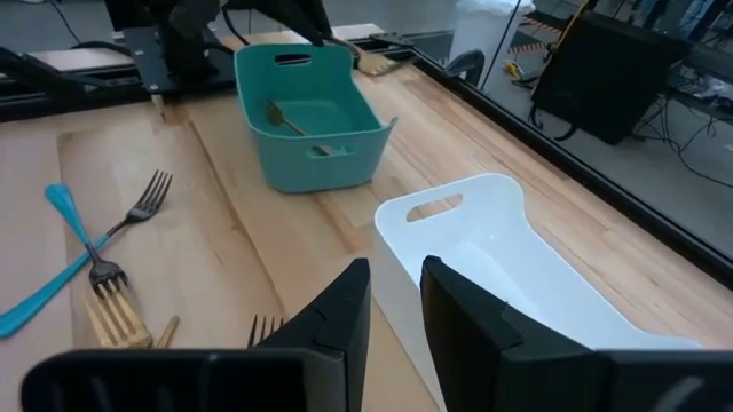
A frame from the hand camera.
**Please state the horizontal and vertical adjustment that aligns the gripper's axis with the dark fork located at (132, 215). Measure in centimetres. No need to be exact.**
22 left / 7 down

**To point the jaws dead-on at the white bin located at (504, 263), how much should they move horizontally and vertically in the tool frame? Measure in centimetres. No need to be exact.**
12 right / 11 down

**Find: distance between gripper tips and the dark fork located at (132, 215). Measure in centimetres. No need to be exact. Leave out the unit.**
31

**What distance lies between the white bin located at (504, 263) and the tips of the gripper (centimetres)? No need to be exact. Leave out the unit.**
26

